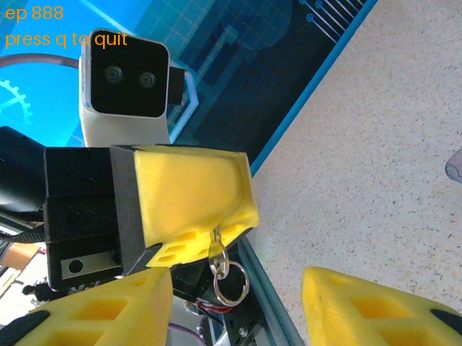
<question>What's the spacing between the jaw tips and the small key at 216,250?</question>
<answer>1.7 centimetres</answer>
